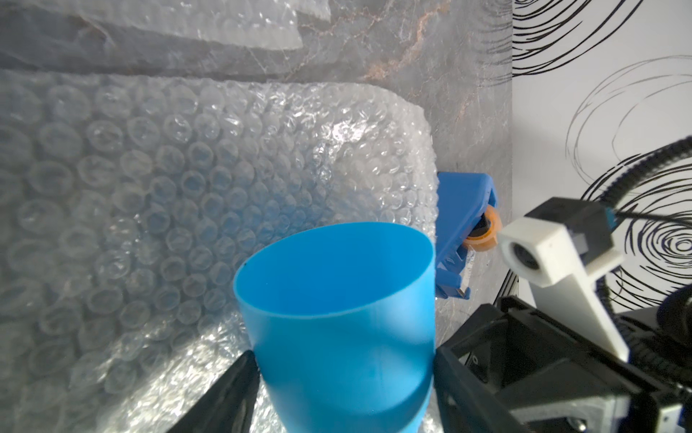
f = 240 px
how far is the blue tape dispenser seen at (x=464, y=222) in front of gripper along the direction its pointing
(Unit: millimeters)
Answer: 130
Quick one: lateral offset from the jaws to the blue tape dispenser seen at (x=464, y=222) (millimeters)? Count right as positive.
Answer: 108
